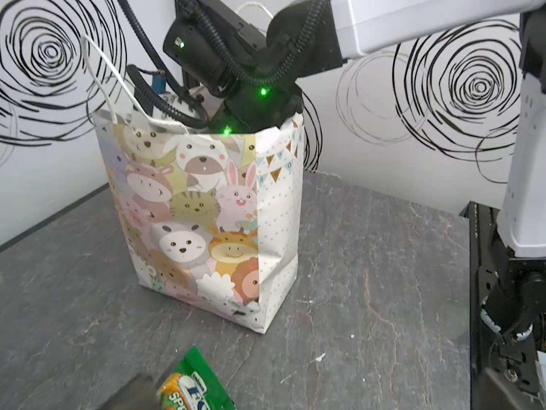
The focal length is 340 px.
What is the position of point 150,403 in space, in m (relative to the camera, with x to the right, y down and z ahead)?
(-0.031, 0.049, 0.097)

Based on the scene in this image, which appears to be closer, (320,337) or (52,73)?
(320,337)

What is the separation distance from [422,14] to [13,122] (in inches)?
25.14

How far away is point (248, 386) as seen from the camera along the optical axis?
1.376 ft

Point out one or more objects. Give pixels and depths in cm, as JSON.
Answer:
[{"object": "table", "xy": [363, 262], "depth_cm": 57.4}]

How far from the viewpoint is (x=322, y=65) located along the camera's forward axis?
306 mm

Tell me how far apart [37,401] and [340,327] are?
355 millimetres

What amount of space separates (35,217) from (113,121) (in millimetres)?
451

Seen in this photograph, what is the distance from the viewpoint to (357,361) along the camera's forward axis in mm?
438

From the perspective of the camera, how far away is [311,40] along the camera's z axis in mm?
294

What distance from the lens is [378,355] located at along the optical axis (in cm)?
44.3

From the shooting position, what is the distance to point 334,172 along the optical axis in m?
0.849

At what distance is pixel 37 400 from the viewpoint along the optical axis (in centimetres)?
41.8

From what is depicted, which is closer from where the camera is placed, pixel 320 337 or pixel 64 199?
pixel 320 337

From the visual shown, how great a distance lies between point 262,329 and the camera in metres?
0.464

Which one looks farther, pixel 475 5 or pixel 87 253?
pixel 87 253

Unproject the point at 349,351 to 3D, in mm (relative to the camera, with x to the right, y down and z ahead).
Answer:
(105, 182, 450)

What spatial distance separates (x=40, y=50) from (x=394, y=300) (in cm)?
68.6
